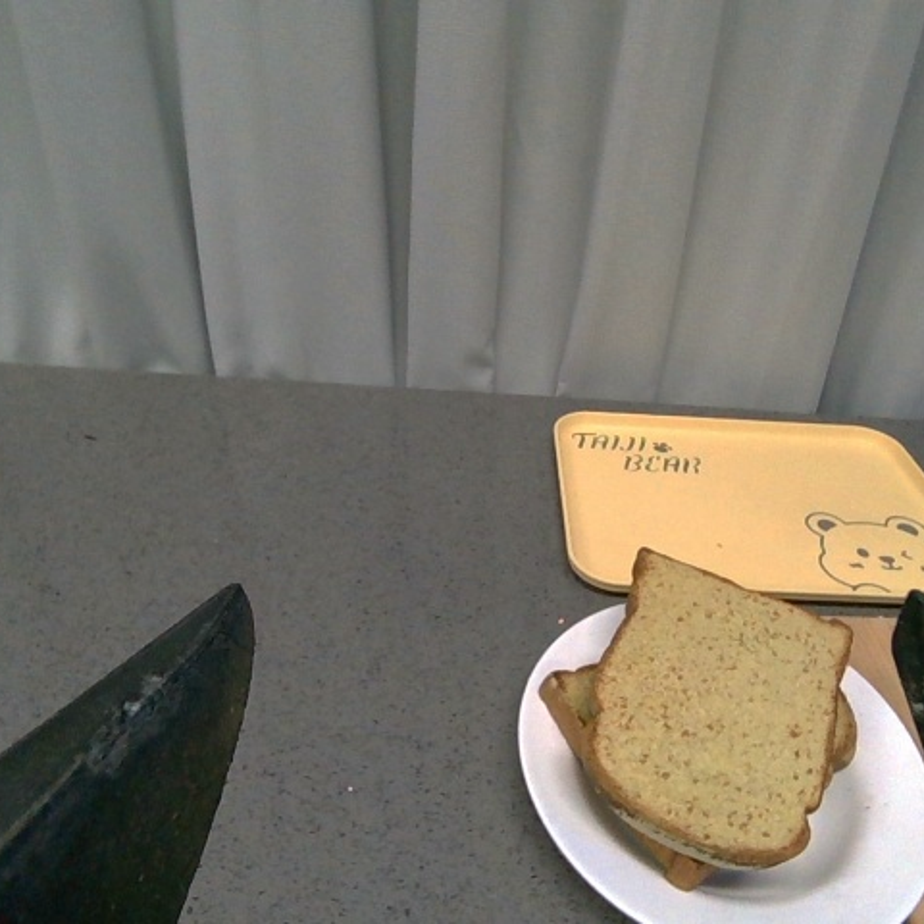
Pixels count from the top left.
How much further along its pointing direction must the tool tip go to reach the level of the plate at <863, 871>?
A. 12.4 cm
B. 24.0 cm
A
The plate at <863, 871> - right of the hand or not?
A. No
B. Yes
B
